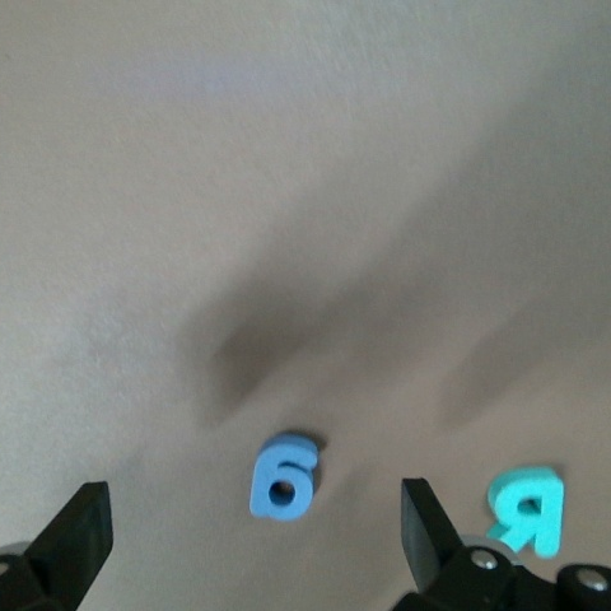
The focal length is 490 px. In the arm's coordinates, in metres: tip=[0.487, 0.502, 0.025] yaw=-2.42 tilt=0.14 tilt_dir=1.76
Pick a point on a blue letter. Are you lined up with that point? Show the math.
Blue letter: pixel (281, 493)
Going straight down, the gripper lands at: (263, 453)
Offset right in the image ~ 0.006 m
Offset up in the image ~ -0.021 m
Image right, in the arm's axes = (cos(yaw), sin(yaw)) = (cos(-2.42), sin(-2.42)) = (-0.751, -0.661)
Image up, in the arm's axes = (-sin(yaw), cos(yaw)) = (0.661, -0.751)
Move = offset right * image right + offset up * image up = 0.006 * (-0.751, -0.661) + (-0.021) * (0.661, -0.751) = (-0.018, 0.012) m
Goal = tip + move = (0.487, 0.502) + (-0.018, 0.012) = (0.469, 0.514) m
Length of the move = sqrt((-0.018)**2 + 0.012**2) = 0.022 m
Lined up (within 0.02 m)? 0.022 >= 0.02, so no
